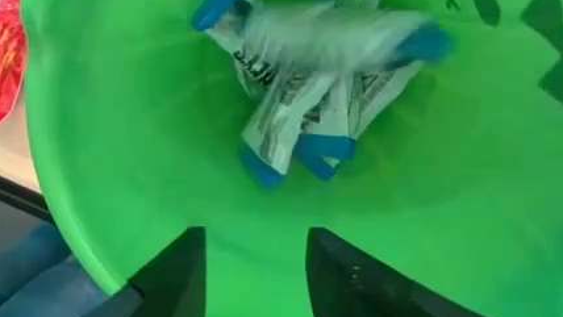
Please give distance of the spot at pixel (382, 90) from the green bucket near (137, 208).
[A] 41 millimeters
[B] 72 millimeters
[C] 125 millimeters
C

For this image, determine the depth of the green bucket near (137, 208).
[A] 148 millimeters
[B] 226 millimeters
[C] 97 millimeters
A

Which of these is closer to the viewer: the spot at pixel (196, 196) or the spot at pixel (105, 305)?
[A] the spot at pixel (196, 196)
[B] the spot at pixel (105, 305)
B

The spot at pixel (432, 147) to the spot at pixel (196, 196), how far?
[A] 177 millimeters
[B] 104 millimeters
B

Is the spot at pixel (559, 279) nearer to the point the photo was taken from than the spot at pixel (382, 90)?
[A] Yes
[B] No
A

